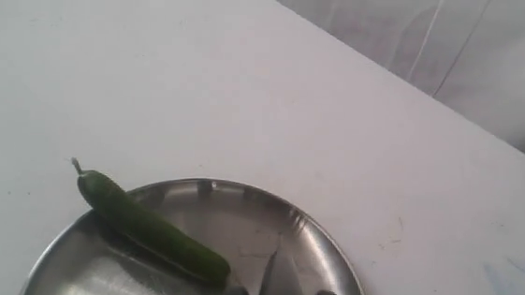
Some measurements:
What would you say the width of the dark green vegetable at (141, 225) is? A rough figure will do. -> 3 cm
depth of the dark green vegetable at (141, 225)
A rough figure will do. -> 37 cm
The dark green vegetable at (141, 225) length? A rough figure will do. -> 15 cm
